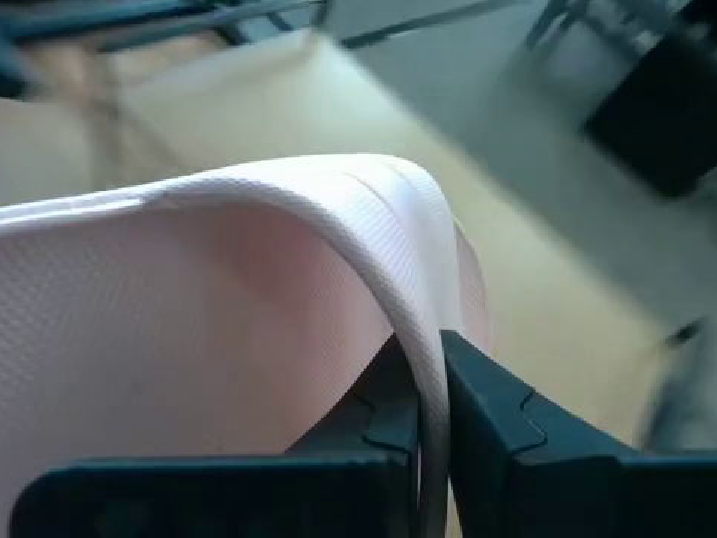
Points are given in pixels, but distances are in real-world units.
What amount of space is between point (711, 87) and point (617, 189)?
2.219 feet

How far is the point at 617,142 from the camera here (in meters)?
2.645

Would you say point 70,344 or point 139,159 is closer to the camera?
point 70,344

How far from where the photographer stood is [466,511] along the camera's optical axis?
0.078 meters

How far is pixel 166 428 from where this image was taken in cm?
13.8

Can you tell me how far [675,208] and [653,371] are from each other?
7.873ft

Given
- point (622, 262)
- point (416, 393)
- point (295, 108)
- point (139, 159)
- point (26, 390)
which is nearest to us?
point (416, 393)

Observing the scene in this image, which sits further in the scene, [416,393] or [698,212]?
[698,212]

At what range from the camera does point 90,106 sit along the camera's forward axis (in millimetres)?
506

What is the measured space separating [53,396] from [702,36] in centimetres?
345.4

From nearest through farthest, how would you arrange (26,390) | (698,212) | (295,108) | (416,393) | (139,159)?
(416,393)
(26,390)
(139,159)
(295,108)
(698,212)

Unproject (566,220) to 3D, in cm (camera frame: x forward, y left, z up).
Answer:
(209.1, -92.4, 21.5)

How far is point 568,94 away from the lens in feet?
9.025

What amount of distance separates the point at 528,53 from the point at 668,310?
1755 millimetres

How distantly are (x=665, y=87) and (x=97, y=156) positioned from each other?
2.804 meters

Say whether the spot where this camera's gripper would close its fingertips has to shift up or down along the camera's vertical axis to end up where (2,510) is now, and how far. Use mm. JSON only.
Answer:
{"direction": "down", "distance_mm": 40}

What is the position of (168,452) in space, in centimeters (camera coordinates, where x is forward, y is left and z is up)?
(13.9, 5.3, -5.1)

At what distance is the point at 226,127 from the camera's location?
55.0 cm

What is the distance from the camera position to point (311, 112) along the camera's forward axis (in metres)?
0.610

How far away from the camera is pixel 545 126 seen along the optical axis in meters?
2.476

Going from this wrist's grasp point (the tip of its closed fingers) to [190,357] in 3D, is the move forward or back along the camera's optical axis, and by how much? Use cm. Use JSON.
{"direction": "forward", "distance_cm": 2.9}

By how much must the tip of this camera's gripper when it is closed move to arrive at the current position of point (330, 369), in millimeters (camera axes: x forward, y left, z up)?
(41, 27, -12)

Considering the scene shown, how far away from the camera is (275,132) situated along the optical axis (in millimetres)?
570

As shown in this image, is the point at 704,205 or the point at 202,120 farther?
the point at 704,205

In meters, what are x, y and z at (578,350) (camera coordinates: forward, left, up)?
(0.531, -0.249, -0.092)

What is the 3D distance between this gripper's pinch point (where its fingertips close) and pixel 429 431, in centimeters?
3.0

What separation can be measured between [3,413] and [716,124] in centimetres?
304.1
